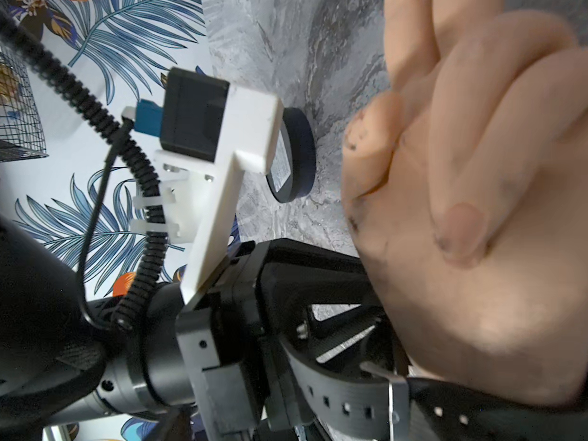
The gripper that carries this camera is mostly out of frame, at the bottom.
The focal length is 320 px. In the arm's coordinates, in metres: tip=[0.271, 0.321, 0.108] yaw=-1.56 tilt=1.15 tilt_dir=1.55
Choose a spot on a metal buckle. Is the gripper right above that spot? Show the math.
Metal buckle: pixel (394, 406)
Where the gripper would land: (351, 403)
Offset right in the image: about 0.008 m
Offset up in the image: about 0.003 m
Image right, in the arm's axes = (cos(yaw), sin(yaw)) = (cos(-1.56), sin(-1.56)) = (0.011, -1.000)
Image up, in the arm's axes = (-sin(yaw), cos(yaw)) = (1.000, 0.011)
Move = offset right * image right + offset up * image up = 0.008 * (0.011, -1.000) + 0.003 * (1.000, 0.011) = (0.003, -0.008) m
Goal = tip + move = (0.271, 0.321) + (0.003, -0.008) = (0.274, 0.313) m
Distance to move = sqrt(0.003^2 + (-0.008)^2) = 0.009 m
Lined up (within 0.02 m)? 0.009 < 0.02, so yes
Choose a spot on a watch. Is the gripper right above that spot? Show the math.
Watch: pixel (551, 436)
Where the gripper would land: (351, 403)
Offset right in the image: about 0.035 m
Offset up in the image: about 0.012 m, after correcting for the viewing angle (in raw pixels, the point is below the landing spot)
Image right, in the arm's axes = (cos(yaw), sin(yaw)) = (cos(-1.56), sin(-1.56)) = (0.011, -1.000)
Image up, in the arm's axes = (-sin(yaw), cos(yaw)) = (1.000, 0.011)
Move = offset right * image right + offset up * image up = 0.035 * (0.011, -1.000) + 0.012 * (1.000, 0.011) = (0.012, -0.035) m
Goal = tip + move = (0.271, 0.321) + (0.012, -0.035) = (0.283, 0.286) m
Distance to move = sqrt(0.012^2 + (-0.035)^2) = 0.037 m
Lined up (within 0.02 m)? 0.037 >= 0.02, so no
